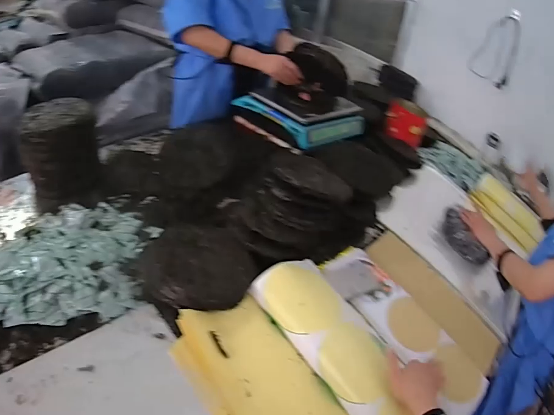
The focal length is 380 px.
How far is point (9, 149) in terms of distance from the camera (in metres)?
1.166

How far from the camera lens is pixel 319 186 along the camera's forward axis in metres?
0.754

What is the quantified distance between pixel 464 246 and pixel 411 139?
1.570 ft

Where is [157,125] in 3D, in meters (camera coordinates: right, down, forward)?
(-0.537, -0.404, 1.684)

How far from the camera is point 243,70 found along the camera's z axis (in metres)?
1.171

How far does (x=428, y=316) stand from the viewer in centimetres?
75.6

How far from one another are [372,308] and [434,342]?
0.164 m

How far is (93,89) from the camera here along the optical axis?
1.531 m

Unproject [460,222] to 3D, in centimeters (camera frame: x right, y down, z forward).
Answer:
(55.8, 1.5, 103.3)

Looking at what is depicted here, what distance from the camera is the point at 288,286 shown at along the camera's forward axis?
672 millimetres

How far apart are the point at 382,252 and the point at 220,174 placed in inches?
18.72

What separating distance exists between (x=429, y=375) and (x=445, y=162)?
1.076 meters

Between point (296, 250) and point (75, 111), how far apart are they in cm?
59.1

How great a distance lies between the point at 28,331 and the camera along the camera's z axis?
52.6 cm

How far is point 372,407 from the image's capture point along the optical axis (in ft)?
1.769

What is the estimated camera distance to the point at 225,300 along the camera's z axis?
639mm

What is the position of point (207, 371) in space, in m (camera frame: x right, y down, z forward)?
(-0.104, 0.262, 0.552)

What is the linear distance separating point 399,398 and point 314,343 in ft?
0.592
